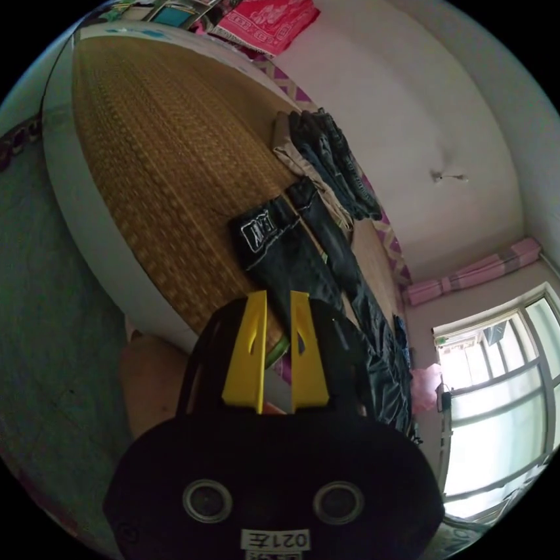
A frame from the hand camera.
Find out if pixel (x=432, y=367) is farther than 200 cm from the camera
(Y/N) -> N
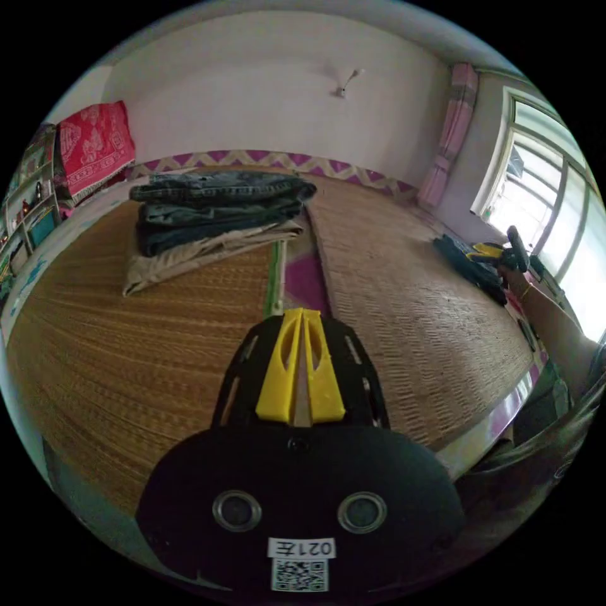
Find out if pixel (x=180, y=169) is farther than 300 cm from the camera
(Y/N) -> N
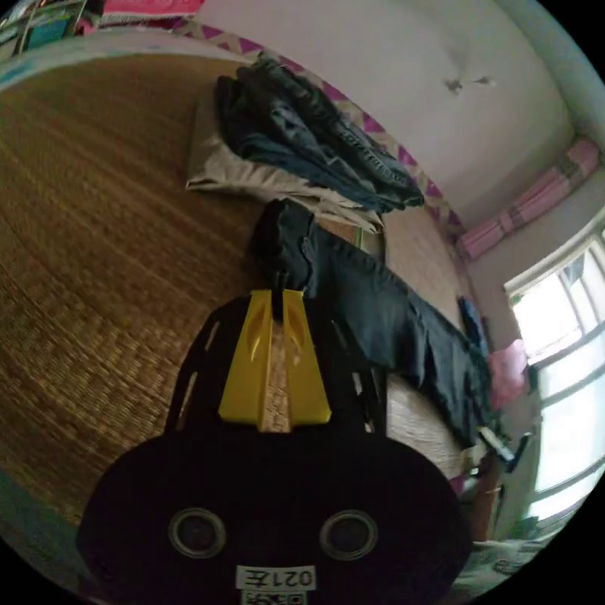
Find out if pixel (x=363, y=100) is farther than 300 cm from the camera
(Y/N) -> N
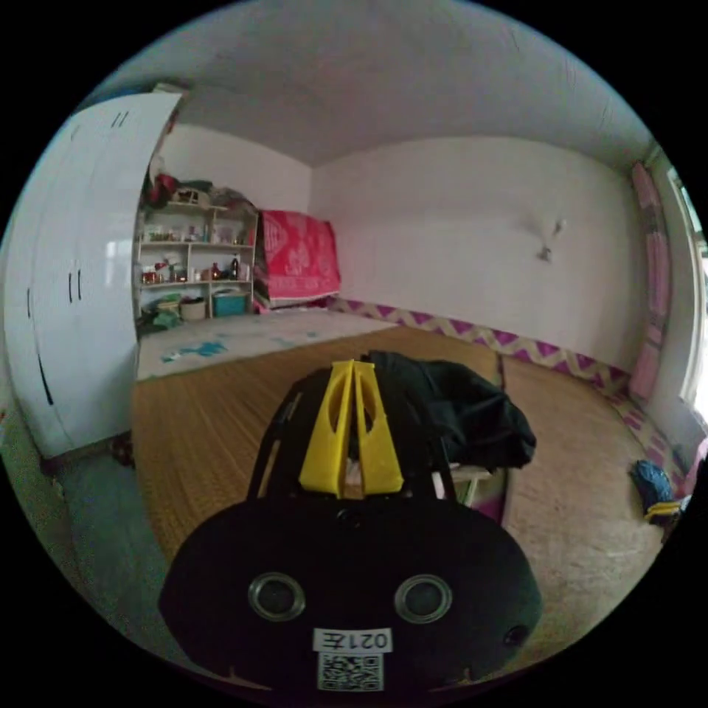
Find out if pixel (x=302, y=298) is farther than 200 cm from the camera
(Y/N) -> Y
